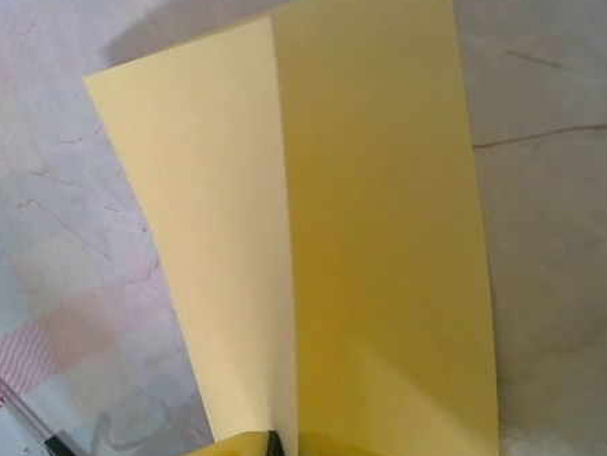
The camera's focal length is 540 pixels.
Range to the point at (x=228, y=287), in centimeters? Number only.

13.2

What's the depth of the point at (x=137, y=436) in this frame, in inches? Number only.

10.3

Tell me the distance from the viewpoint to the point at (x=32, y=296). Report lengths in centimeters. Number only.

29.3

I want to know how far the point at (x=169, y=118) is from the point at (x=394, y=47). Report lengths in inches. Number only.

2.5

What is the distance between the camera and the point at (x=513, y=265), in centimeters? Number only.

8.0

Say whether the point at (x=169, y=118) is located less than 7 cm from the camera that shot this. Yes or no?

no

